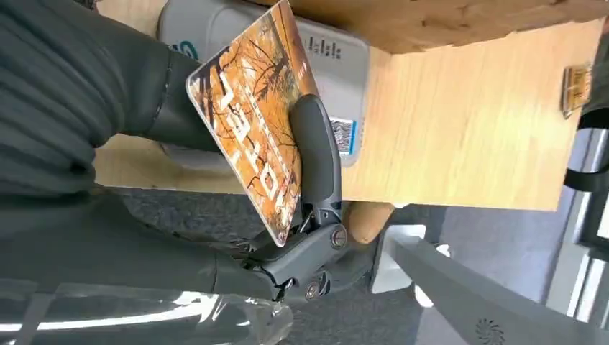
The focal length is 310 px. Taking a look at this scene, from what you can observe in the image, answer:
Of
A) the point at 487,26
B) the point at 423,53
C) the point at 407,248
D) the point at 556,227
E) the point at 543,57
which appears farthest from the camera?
the point at 556,227

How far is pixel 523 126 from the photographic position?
0.38 metres

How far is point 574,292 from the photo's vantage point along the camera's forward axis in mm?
2096

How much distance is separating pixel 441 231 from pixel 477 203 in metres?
1.30

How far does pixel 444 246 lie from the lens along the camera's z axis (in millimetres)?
1547

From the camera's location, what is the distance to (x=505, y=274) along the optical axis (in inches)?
75.13

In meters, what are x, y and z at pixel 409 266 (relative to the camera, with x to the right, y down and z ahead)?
(0.417, 0.374, 1.231)

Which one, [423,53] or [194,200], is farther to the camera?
[194,200]

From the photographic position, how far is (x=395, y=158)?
277 mm

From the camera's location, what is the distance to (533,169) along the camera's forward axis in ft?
1.36

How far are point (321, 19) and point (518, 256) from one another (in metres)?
2.29

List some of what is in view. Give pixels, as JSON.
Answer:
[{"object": "card", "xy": [252, 118]}]

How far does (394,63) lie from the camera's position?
0.840 feet

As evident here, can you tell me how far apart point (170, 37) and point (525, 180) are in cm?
44.6

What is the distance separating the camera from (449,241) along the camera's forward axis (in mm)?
1590

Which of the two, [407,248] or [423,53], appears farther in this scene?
[407,248]

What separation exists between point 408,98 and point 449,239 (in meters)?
1.52

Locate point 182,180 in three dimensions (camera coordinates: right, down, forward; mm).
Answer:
(-77, 5, 196)
